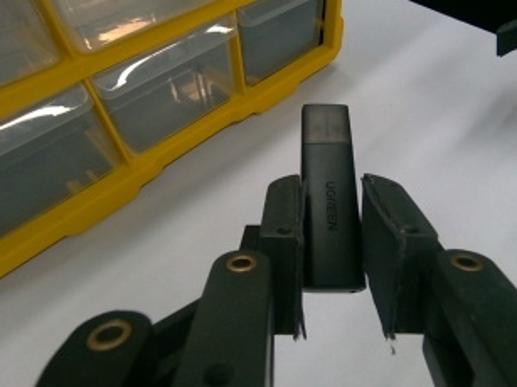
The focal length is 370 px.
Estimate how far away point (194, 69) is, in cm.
28.8
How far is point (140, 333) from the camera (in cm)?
5.8
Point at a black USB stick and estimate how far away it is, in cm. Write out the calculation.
Pixel: (330, 219)
Edge pixels: (306, 198), (356, 196)
Size in pixels = sqrt((356 - 306)^2 + (198 - 196)^2) = 50 px
True size ≈ 1.3 cm
Depth = focal length * true size / size in pixels = 370 * 1.3 / 50 = 9.6 cm
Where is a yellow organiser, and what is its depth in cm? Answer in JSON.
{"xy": [98, 73], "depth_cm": 22.4}
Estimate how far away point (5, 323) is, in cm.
23.7
